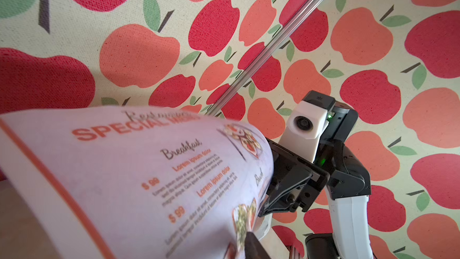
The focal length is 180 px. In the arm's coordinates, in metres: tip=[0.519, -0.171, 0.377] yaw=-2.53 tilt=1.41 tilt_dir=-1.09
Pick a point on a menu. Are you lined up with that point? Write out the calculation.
Menu: pixel (172, 231)
Where the gripper would land if lowered vertically: (208, 240)
Error right in the picture ≈ -0.029 m
Error up in the picture ≈ -0.009 m, ignoring height (the point only appears above the landing spot because of the viewpoint)
Picture right, in the arm's axes = (cos(yaw), sin(yaw)) = (cos(-2.53), sin(-2.53)) = (-0.819, -0.574)
Picture up, in the arm's axes = (-sin(yaw), cos(yaw)) = (0.574, -0.819)
Move = error right × picture right + error up × picture up = -0.029 × (-0.819, -0.574) + (-0.009) × (0.574, -0.819) = (0.019, 0.024) m
Goal = tip + move = (0.519, -0.171) + (0.019, 0.024) = (0.538, -0.147) m
Length of the move = √(0.019² + 0.024²) = 0.031 m
Lined up (within 0.02 m)? 0.031 ≥ 0.02, so no
